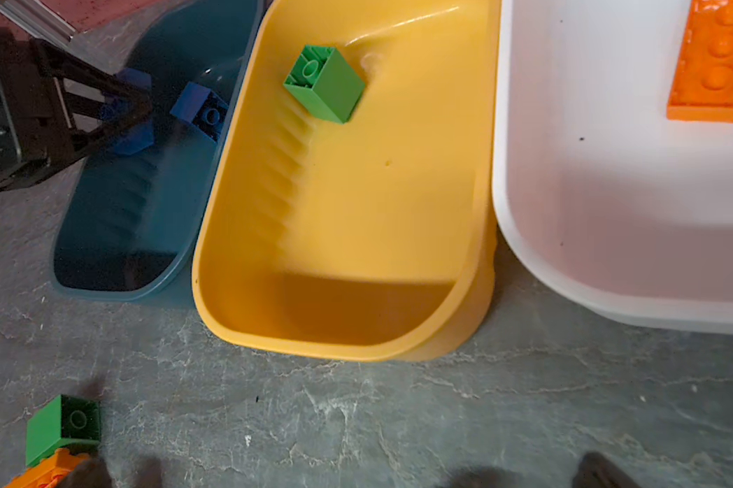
If every pixel's x is replaced by image width minus x, does the small orange lego @ (731, 15) then sit to the right or left of the green lego @ (326, 85)?
left

A horizontal scan of the image sees the green lego @ (326, 85) before the small orange lego @ (731, 15). At which edge, left or right, does the scan finish?
right

